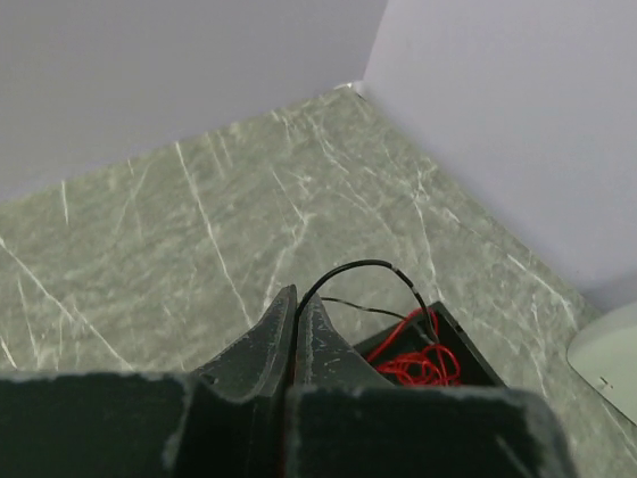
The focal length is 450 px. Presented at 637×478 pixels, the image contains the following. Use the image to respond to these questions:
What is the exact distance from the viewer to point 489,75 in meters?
0.622

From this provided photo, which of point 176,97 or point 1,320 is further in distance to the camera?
point 176,97

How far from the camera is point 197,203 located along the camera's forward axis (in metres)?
0.557

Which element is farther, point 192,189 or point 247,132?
point 247,132

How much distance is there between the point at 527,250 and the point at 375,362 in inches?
12.77

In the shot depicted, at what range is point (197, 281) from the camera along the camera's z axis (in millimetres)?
494

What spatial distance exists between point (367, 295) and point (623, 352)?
0.943 feet

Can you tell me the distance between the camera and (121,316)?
1.482ft

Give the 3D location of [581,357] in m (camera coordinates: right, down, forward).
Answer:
(0.313, 0.141, 0.520)

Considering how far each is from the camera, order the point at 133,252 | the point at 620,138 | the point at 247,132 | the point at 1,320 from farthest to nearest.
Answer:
1. the point at 247,132
2. the point at 620,138
3. the point at 133,252
4. the point at 1,320

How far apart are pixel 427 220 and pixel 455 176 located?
148 mm

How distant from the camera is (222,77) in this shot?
585 mm

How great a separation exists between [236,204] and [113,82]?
0.634 feet

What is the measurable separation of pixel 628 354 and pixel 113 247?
580mm

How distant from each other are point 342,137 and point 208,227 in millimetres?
271

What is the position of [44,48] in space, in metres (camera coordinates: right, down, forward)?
(-0.258, -0.180, 0.419)

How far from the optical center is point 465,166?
2.343ft

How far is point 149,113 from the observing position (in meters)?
0.549

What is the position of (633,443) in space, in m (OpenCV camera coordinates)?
(0.356, 0.231, 0.492)

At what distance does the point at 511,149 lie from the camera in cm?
64.4

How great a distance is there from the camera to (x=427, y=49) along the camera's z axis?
679 mm

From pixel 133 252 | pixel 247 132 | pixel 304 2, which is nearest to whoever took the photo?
pixel 133 252

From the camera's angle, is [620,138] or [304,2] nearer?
[620,138]
